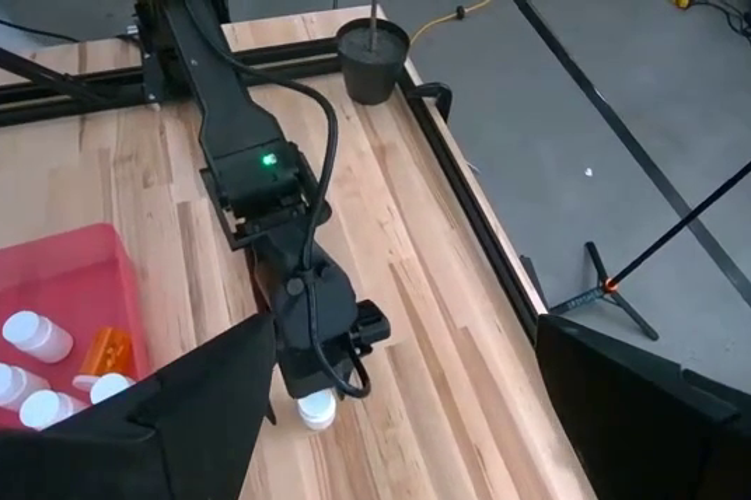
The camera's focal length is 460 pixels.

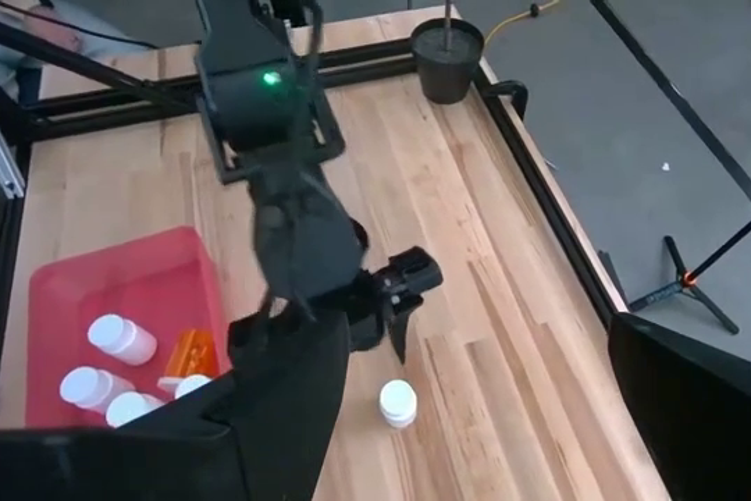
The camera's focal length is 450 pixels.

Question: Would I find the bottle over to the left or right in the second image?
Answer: left

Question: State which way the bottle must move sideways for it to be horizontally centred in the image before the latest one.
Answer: right

